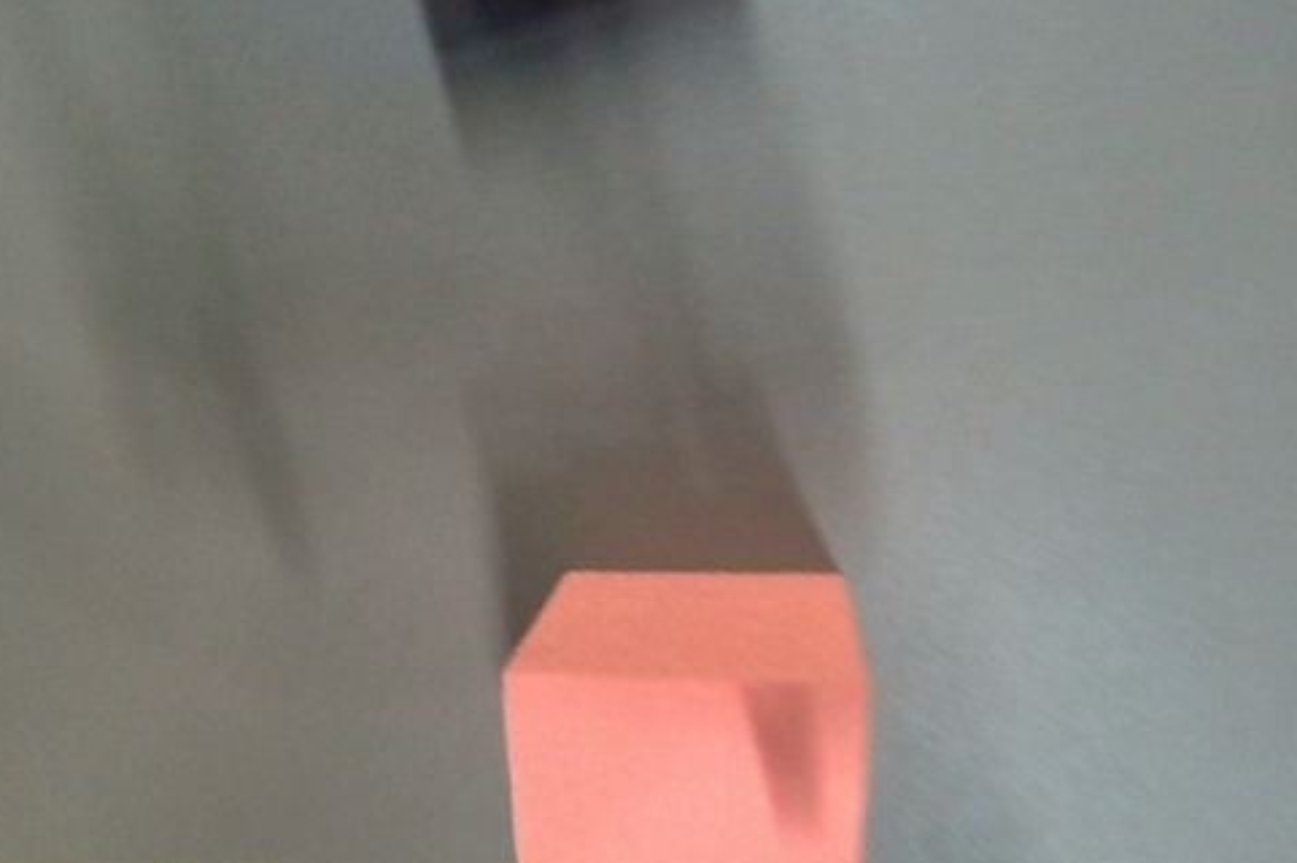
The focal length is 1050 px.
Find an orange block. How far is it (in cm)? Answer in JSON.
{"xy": [688, 710], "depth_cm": 17.2}
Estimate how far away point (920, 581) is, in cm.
22.0
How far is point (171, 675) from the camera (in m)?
0.25
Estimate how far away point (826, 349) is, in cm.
21.2
